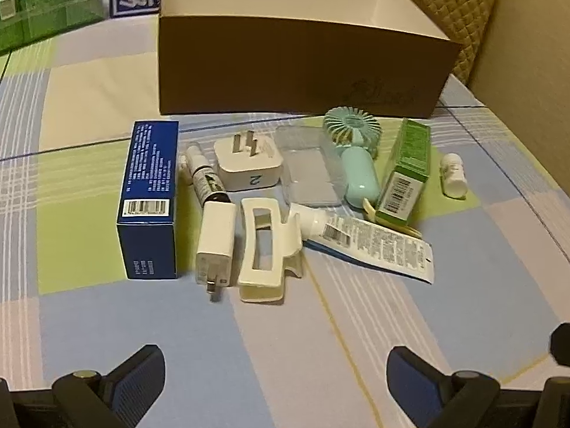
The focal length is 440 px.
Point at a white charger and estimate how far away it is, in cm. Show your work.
Location: (216, 244)
Opposite edges: (210, 298), (219, 201)
Apparent span = sqrt((219 - 210)^2 + (298 - 201)^2) = 97 px
Actual span: about 7.3 cm
Depth = focal length * actual span / apparent span = 440 * 7.3 / 97 = 33.1 cm
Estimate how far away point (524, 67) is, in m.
0.930
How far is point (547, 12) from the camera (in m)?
0.806
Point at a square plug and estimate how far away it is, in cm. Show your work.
Location: (247, 161)
Opposite edges: (217, 166), (281, 155)
Apparent span = sqrt((281 - 217)^2 + (166 - 155)^2) = 65 px
Actual span: about 6.0 cm
Depth = focal length * actual span / apparent span = 440 * 6.0 / 65 = 40.6 cm
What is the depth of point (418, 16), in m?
0.511
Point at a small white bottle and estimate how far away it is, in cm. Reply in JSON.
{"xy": [453, 174], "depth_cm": 42.4}
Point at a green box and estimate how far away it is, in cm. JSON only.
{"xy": [404, 173], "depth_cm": 34.1}
